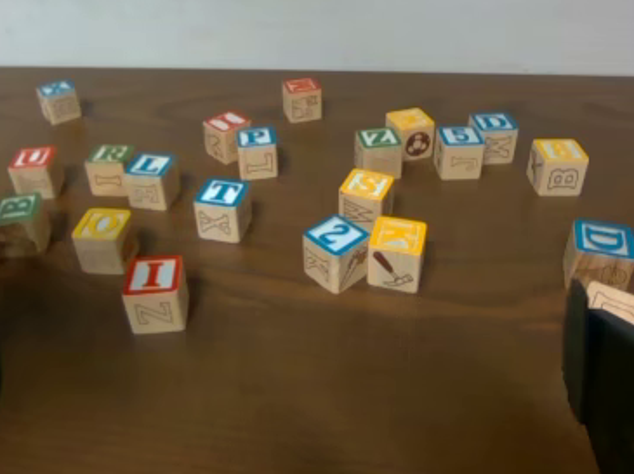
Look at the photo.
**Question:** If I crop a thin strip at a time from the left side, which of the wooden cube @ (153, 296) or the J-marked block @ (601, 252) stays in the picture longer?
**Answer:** the J-marked block

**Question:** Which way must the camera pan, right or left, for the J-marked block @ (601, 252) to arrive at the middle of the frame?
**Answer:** right

